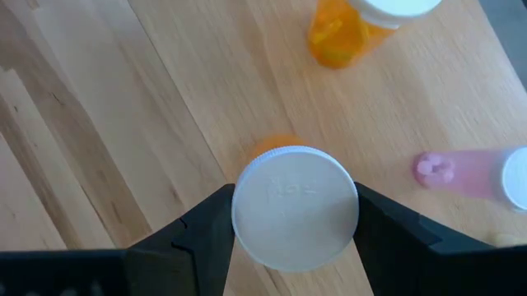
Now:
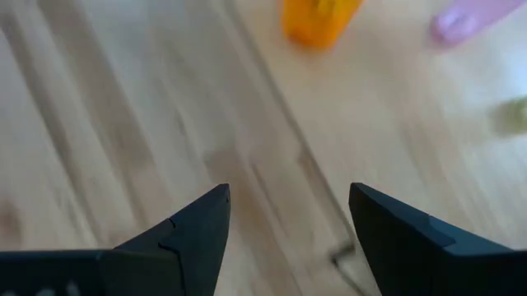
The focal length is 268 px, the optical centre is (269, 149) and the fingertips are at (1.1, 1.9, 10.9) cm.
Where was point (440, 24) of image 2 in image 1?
[420, 167]
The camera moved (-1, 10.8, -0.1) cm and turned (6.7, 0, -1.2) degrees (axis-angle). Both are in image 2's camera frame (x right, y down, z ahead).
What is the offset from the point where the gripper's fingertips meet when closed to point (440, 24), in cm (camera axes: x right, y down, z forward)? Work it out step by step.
Match in image 1: (420, 167)
Lens distortion: small
Without the rotation = (420, 167) rotated by (-6.7, 0, 1.2) degrees = (422, 202)
Shift in y = 202 - 24 = 178 px
Pixels from centre = 202 - 149 = 53 px
Depth = (focal length * move down - pixels from centre * move ahead) / shift = (268 * 10.8 - 53 * (-0.1)) / 178 = (2894.4 - (-5.3)) / 178 = 2899.7 / 178 = 16.3 cm
Right of the camera = (x - centre x) * depth / focal length = (440 - 269) * 16.3 / 268 = 10.4 cm
Down from the camera = (y - centre y) * depth / focal length = (24 - 149) * 16.3 / 268 = -7.6 cm
Offset = (right, down, depth) - fingertips = (10.4, -7.6, 16.3) - (1.1, 1.9, 10.9) = (9.3, -9.5, 5.4) cm
Between the fingers? no
